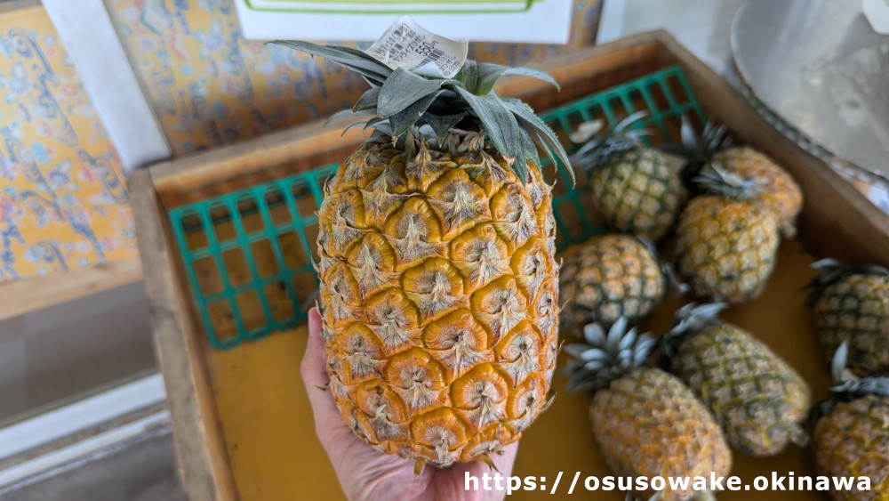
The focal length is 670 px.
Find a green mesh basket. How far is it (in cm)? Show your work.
Pixel: (284, 222)
Opposite edges: (191, 280), (693, 102)
Span in pixels = sqrt((693 - 191)^2 + (280 - 102)^2) = 533 px
Real span ≈ 42.8 cm
Depth = focal length * real span / span in pixels = 670 * 42.8 / 533 = 53.8 cm
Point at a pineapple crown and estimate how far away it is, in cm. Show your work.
Pixel: (446, 104)
Opposite edges: (273, 43), (561, 144)
Span in pixels = sqrt((561 - 273)^2 + (144 - 43)^2) = 305 px
Real span ≈ 14.7 cm
Depth = focal length * real span / span in pixels = 670 * 14.7 / 305 = 32.3 cm
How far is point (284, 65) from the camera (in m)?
0.56
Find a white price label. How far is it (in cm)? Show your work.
Pixel: (419, 50)
Opposite edges: (374, 42), (465, 60)
Span in pixels = sqrt((465 - 374)^2 + (60 - 42)^2) = 93 px
Real span ≈ 4.4 cm
Depth = focal length * real span / span in pixels = 670 * 4.4 / 93 = 31.7 cm
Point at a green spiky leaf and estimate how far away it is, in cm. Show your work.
Pixel: (344, 59)
Opposite edges: (268, 42), (390, 73)
Span in pixels = sqrt((390 - 268)^2 + (73 - 42)^2) = 126 px
Real span ≈ 6.3 cm
Depth = focal length * real span / span in pixels = 670 * 6.3 / 126 = 33.5 cm
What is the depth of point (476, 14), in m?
0.54
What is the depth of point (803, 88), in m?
0.53
